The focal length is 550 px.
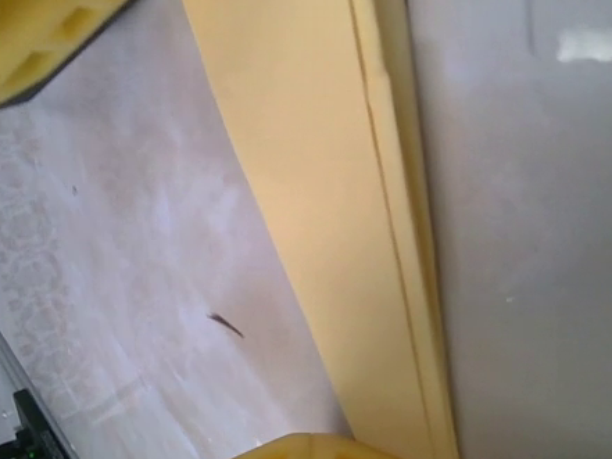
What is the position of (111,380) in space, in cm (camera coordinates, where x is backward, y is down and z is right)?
(-20.1, 5.6, -7.2)

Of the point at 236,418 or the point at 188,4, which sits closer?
the point at 188,4

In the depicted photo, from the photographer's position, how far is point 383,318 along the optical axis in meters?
0.071

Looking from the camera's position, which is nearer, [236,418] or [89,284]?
[236,418]

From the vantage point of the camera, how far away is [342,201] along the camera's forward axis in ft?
0.235

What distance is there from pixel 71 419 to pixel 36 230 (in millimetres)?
117

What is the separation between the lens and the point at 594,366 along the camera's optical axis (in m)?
0.052

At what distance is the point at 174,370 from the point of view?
145mm

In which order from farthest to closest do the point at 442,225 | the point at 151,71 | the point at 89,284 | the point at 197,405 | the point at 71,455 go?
the point at 71,455
the point at 89,284
the point at 197,405
the point at 151,71
the point at 442,225

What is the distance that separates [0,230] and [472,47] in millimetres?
331

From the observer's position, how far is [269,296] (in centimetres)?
9.6

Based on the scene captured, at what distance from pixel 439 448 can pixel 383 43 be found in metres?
0.051

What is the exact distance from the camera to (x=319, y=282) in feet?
0.263

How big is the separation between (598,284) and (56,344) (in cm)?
27.6

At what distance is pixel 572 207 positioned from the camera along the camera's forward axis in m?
0.051

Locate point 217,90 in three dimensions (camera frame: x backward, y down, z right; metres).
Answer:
(-0.088, -0.022, -0.014)

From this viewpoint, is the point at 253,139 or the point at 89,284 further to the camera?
the point at 89,284

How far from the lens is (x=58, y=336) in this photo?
261 millimetres

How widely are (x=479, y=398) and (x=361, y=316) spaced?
1.9 centimetres

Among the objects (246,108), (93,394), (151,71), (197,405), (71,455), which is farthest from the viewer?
(71,455)

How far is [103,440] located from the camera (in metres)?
0.243

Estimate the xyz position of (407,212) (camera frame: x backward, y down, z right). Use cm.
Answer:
(-6.3, -0.2, 1.2)
